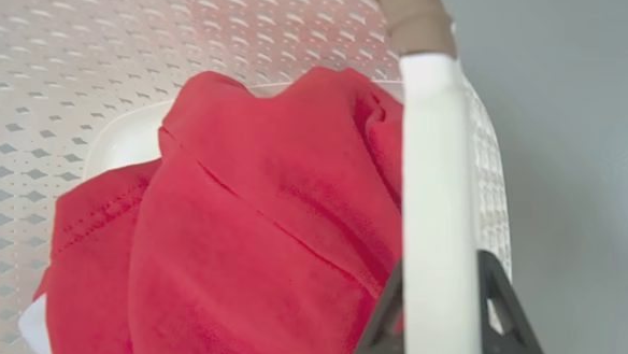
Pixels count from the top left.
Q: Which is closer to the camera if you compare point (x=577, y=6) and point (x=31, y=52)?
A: Point (x=577, y=6).
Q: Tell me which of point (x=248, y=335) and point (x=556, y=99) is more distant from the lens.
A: Point (x=556, y=99).
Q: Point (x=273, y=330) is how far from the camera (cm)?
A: 16.0 centimeters.
